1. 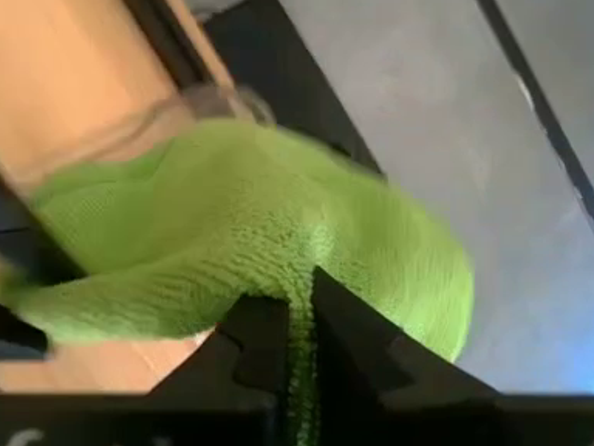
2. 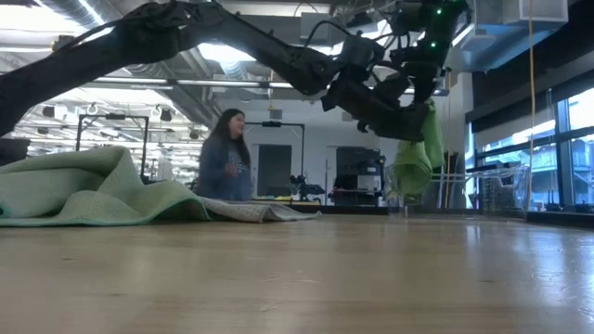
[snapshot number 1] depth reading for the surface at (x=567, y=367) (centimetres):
160.6
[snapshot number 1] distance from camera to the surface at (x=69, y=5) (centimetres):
29.6
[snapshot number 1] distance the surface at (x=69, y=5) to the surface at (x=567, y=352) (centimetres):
170.8
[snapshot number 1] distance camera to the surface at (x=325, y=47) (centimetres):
128.5
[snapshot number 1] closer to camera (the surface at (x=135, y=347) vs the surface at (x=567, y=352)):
surface at (x=135, y=347)
